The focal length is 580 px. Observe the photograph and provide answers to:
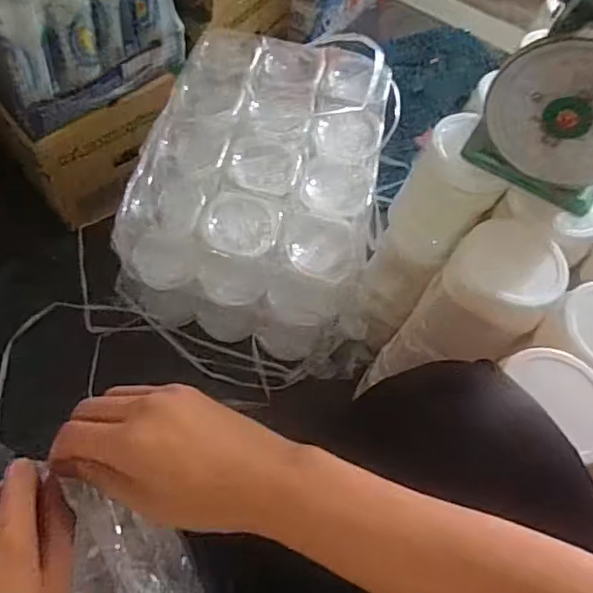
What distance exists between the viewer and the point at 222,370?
88.3 centimetres

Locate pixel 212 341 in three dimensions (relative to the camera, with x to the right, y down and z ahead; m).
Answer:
(-0.131, 0.067, 0.885)

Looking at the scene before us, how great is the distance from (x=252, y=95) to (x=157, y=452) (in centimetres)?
58.1

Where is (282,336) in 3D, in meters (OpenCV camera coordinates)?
(-0.023, 0.055, 0.834)

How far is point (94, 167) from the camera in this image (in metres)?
0.87

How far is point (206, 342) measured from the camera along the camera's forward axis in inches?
34.70

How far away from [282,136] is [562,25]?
1.155ft

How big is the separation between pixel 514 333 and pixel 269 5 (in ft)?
2.67

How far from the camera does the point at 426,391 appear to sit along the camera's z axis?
45.9 centimetres

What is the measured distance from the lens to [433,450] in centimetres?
45.6

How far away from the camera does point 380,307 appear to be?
0.81m

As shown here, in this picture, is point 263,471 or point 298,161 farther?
point 298,161

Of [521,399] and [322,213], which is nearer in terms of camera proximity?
[521,399]

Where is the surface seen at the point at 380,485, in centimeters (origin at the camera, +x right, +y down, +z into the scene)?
(4.5, 10.5, 34.2)

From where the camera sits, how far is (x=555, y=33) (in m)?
0.50

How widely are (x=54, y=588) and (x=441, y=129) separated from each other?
1.690ft

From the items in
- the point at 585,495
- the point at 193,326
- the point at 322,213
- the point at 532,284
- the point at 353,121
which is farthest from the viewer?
the point at 193,326

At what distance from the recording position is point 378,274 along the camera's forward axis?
0.80 m

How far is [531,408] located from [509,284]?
0.517ft

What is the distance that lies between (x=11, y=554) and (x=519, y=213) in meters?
0.51

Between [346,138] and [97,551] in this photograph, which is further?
[346,138]

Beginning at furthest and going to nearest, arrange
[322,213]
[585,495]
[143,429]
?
[322,213] > [585,495] > [143,429]

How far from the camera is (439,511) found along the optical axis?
1.082 feet
